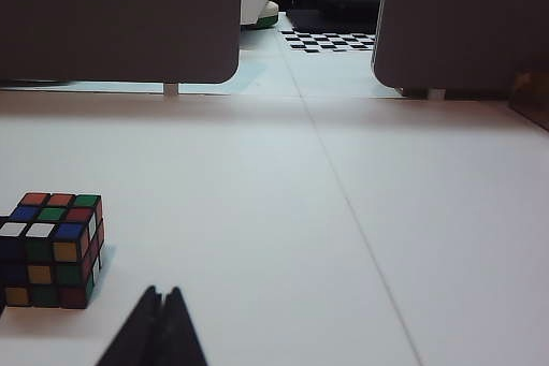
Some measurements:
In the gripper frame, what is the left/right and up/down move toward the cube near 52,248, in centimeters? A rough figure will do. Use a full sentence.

The sideways and vertical offset from the gripper's axis to the cube near 52,248 is 10 cm left and 16 cm down.

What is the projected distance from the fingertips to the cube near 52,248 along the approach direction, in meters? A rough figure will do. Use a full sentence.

The axial distance from the jaws to the cube near 52,248 is 0.16 m.

